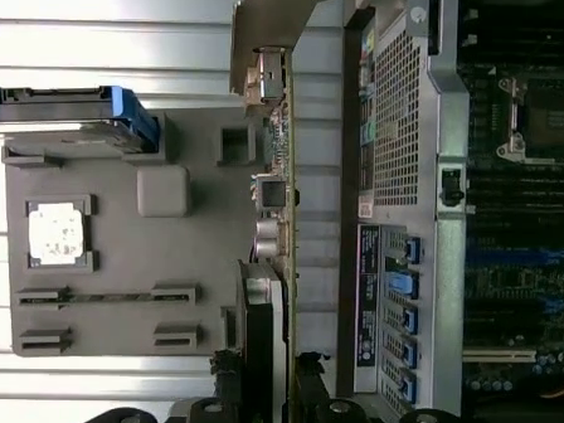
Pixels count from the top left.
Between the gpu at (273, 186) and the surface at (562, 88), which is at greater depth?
The surface at (562, 88).
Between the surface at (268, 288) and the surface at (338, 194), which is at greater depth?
The surface at (338, 194).
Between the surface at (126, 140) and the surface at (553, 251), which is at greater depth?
The surface at (553, 251).
